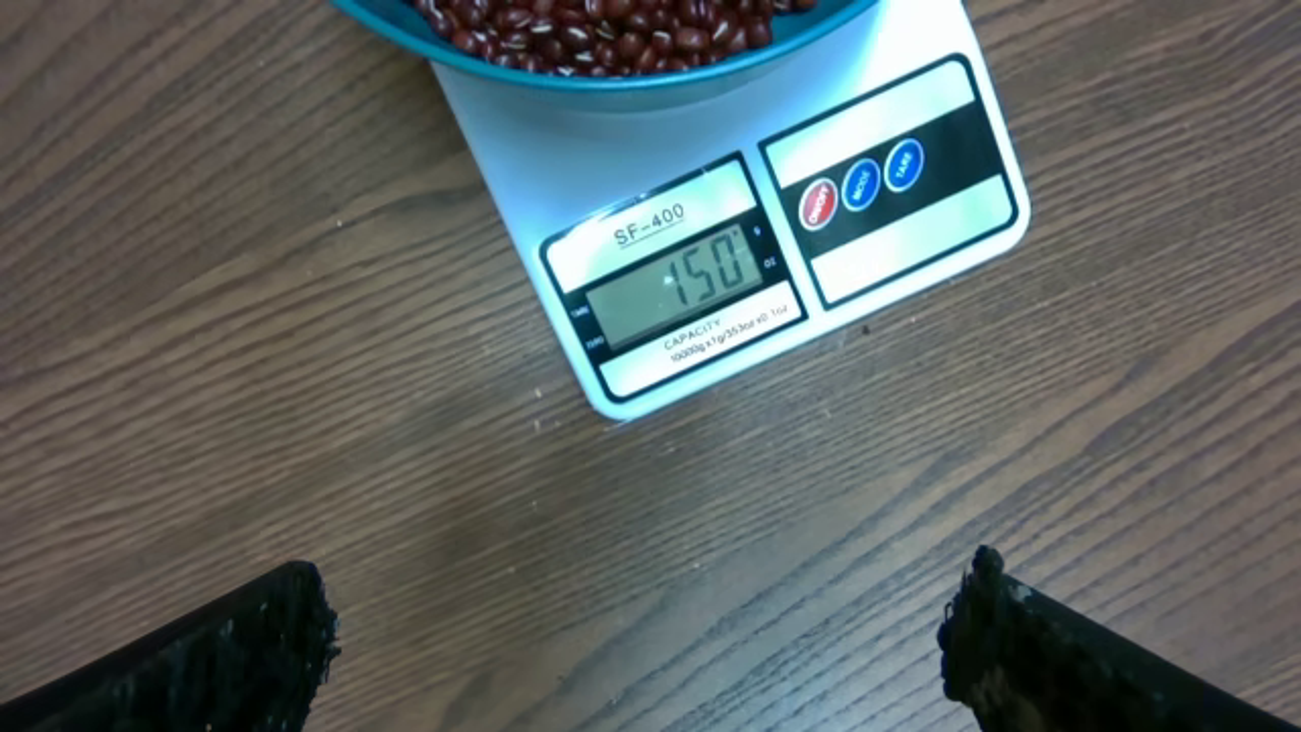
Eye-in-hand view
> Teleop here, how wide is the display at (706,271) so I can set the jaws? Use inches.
Something like 0.8 inches.
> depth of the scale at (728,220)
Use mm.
About 203 millimetres.
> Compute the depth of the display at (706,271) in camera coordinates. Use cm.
About 20.5 centimetres from the camera.
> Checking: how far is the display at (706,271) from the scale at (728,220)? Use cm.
Best guess: 1.7 centimetres.
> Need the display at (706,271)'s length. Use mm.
around 52 millimetres
